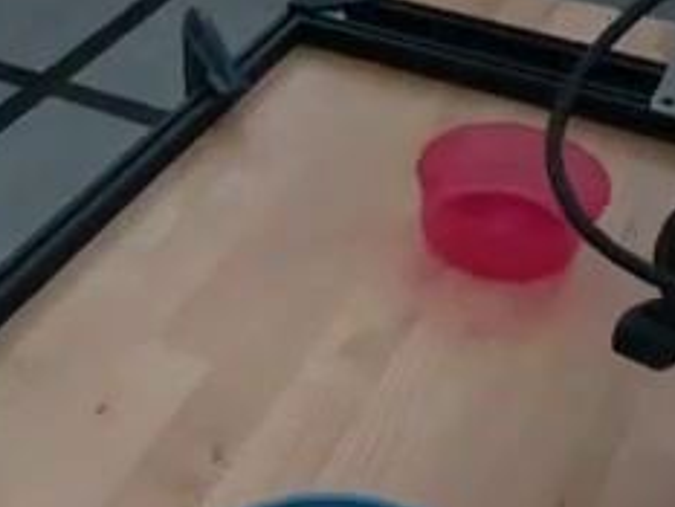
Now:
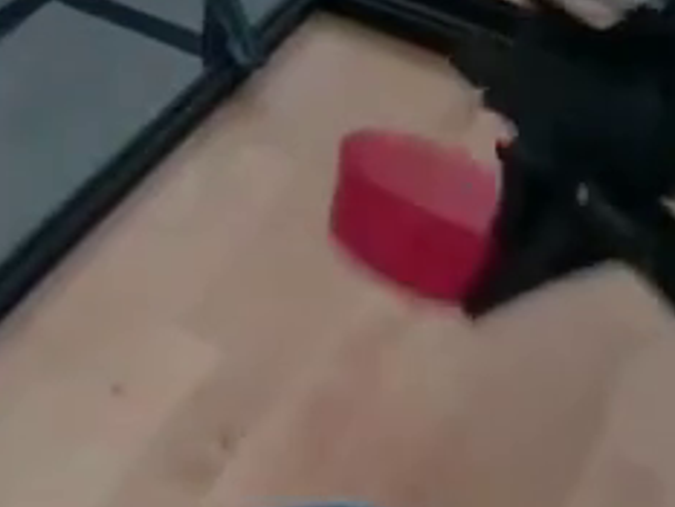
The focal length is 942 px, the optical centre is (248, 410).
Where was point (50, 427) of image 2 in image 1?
[29, 449]
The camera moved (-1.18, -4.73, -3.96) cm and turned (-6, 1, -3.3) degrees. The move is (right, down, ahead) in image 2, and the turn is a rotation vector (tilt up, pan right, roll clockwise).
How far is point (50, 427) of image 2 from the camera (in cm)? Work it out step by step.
In image 1: (29, 449)
Lens distortion: small
Without the rotation = (29, 449) rotated by (6, -1, 3.3) degrees = (12, 337)
Shift in y = 337 − 427 = -90 px
Pixels from centre = 337 − 410 = -73 px
Depth = (focal length × move down − pixels from centre × move ahead) / shift = (942 × (-4.73) − (-73) × (-3.96)) / (-90) = (-4455.66 − 289.08) / (-90) = -4744.74 / (-90) = 52.7 cm
